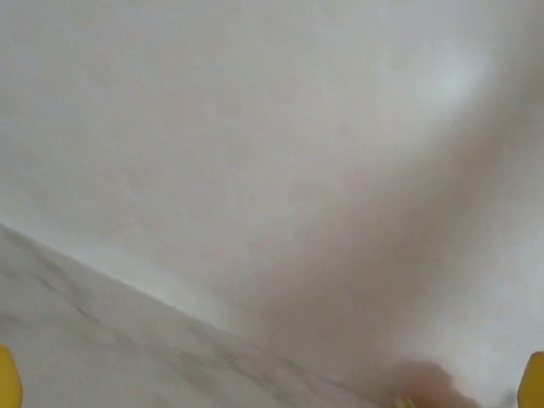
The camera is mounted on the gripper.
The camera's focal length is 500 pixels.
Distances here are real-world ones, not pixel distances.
Measured point to point, pixel x=524, y=216 and pixel x=245, y=315 are 29.1 cm apart.
Out of pixel x=343, y=78 and pixel x=245, y=315, the one further from the camera is pixel x=245, y=315.
The distance of pixel x=102, y=357 from pixel x=270, y=75 is about 27.7 cm.
Pixel x=435, y=398 appears at a camera distance of 58.9 cm.
The 3D distance between pixel x=343, y=78 and pixel x=435, y=398 comes to 40.7 cm.
